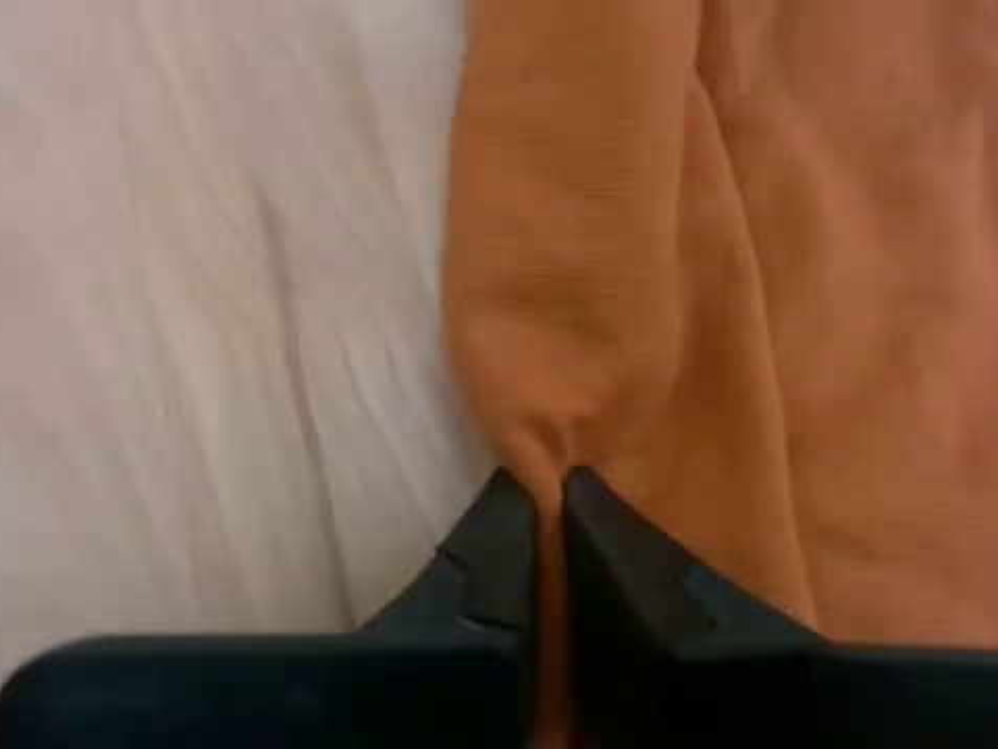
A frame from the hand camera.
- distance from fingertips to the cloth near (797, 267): 0.064m
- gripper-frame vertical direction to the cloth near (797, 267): up
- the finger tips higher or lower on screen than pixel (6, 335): lower
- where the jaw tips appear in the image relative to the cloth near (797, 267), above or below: below
